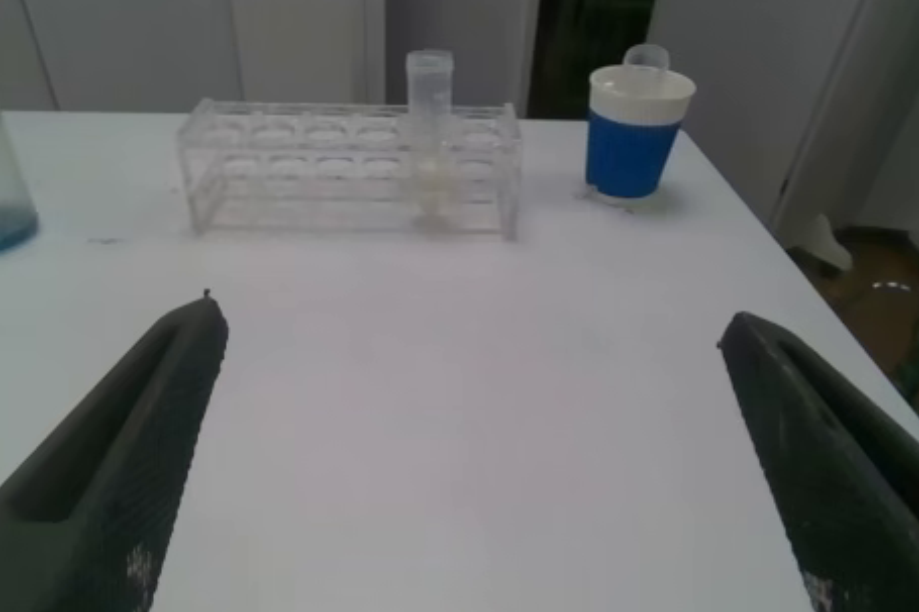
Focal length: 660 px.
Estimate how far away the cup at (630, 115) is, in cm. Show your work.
Physical span ≈ 11.4 cm
Endpoints: (600, 192), (657, 48)
Apparent span = √((657 − 600)² + (192 − 48)²) = 155 px
Distance from the camera = focal length × physical span / apparent span = 660 × 11.4 / 155 = 48.5 cm
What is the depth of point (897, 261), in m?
1.766
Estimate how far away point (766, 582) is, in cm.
27.2
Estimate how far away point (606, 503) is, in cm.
30.3
